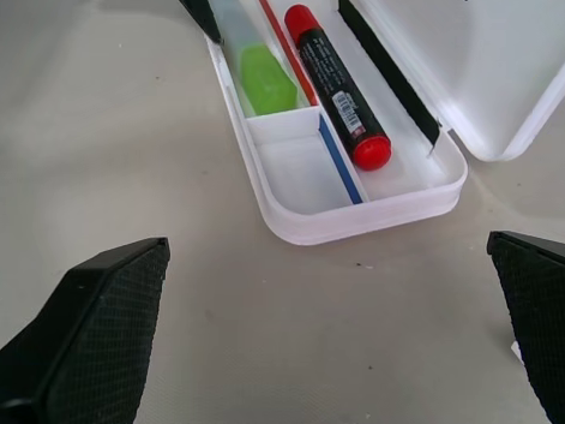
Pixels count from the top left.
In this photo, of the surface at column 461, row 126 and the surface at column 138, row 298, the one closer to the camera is the surface at column 138, row 298.
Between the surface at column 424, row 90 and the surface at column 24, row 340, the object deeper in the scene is the surface at column 424, row 90.
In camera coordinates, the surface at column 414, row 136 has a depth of 23.8 centimetres.
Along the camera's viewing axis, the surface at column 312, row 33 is 25.9 centimetres out.
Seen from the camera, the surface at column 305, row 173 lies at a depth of 22.9 centimetres.
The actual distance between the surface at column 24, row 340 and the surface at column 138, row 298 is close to 2.4 centimetres.
